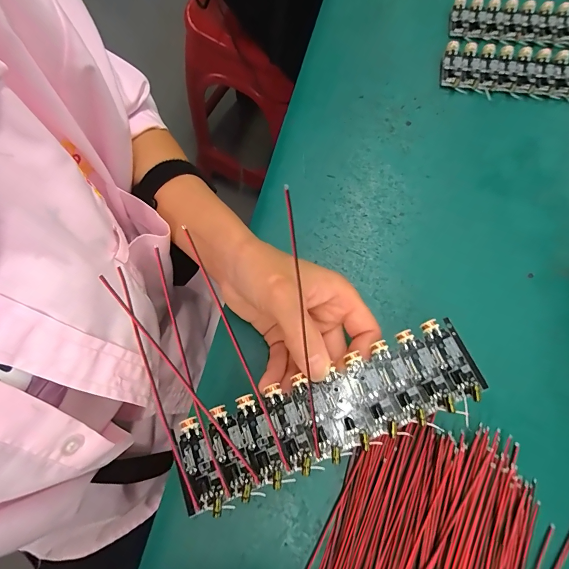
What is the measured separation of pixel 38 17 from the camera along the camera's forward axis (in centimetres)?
17.2

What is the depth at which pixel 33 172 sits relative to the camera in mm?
172

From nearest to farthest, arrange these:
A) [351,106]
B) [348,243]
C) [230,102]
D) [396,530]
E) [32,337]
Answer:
1. [32,337]
2. [396,530]
3. [348,243]
4. [351,106]
5. [230,102]

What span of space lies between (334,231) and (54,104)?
0.625 feet

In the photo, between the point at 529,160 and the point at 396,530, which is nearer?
the point at 396,530

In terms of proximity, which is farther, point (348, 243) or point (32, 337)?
point (348, 243)

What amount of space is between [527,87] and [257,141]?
0.94 meters

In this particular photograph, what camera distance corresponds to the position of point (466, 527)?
197 millimetres

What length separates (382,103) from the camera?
308 mm

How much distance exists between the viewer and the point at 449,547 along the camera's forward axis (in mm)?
194

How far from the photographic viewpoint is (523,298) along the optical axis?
25.1 cm

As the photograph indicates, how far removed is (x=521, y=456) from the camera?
0.22m

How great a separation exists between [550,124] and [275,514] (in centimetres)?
36.6

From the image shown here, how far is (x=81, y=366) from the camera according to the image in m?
0.19

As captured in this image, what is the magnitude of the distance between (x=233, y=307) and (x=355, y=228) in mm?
113

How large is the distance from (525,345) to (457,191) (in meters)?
0.12

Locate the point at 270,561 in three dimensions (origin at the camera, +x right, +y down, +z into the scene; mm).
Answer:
(-8, 164, 208)

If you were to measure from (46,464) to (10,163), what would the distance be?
15.6 centimetres

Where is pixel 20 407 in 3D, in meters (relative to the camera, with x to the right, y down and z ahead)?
(-0.132, 0.061, 0.175)

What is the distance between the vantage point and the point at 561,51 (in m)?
0.31

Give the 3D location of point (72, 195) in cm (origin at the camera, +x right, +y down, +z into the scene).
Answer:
(-11.5, -4.8, 19.0)

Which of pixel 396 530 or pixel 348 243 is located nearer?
pixel 396 530

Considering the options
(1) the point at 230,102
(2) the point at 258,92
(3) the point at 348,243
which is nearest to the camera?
(3) the point at 348,243
